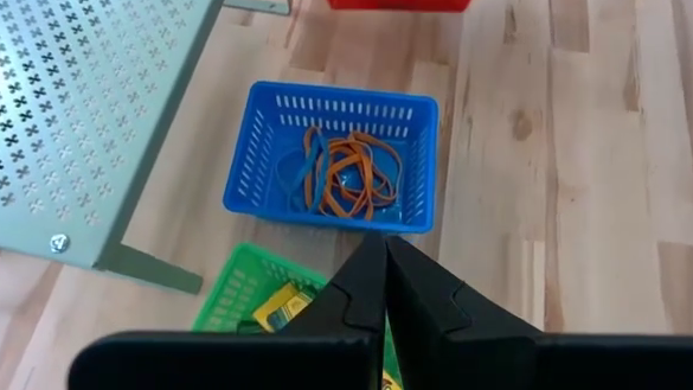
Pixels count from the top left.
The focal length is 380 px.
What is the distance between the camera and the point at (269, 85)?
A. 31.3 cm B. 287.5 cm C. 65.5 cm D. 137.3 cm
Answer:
A
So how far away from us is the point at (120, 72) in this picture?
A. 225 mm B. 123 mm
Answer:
A
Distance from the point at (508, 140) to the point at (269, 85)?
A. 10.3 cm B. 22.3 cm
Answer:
B
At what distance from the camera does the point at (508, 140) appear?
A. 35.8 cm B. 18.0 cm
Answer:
A
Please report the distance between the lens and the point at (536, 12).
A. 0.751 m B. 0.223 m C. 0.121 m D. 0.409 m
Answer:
D
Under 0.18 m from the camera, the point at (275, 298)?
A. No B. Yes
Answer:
A
